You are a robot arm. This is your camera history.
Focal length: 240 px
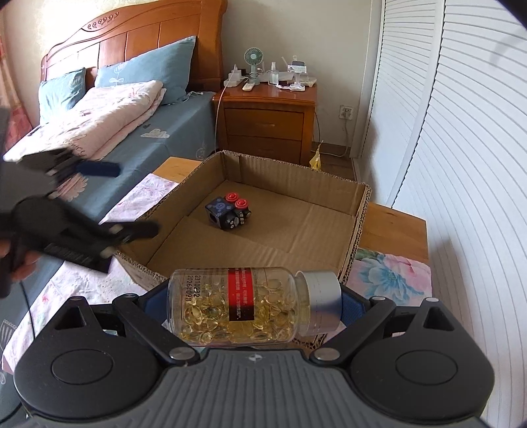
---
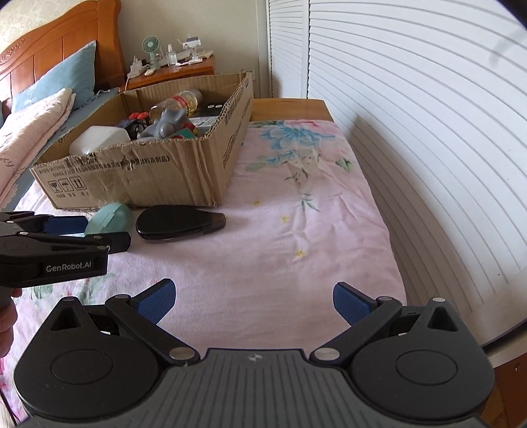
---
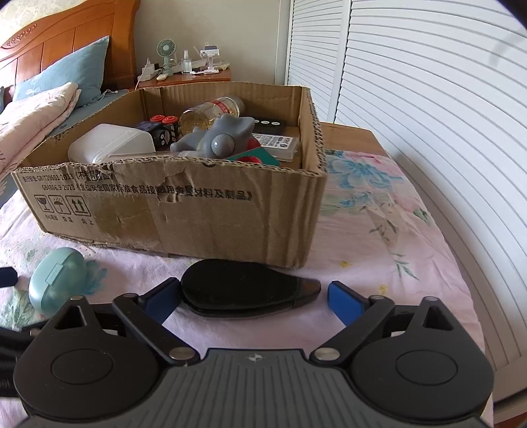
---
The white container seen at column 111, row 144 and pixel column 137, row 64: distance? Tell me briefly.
Straight line: 51 inches.

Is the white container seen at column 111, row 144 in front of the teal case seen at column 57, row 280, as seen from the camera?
no

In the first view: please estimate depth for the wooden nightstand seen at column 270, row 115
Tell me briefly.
Roughly 41 inches.

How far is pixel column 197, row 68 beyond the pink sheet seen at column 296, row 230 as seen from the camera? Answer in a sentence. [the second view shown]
It's 28 inches farther away.

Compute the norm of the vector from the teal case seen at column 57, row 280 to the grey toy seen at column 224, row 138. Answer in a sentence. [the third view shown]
It comes to 6 inches.

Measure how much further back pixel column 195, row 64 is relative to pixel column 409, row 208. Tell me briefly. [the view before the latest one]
Close to 26 inches.

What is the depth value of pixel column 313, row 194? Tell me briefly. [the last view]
Maybe 5 inches.

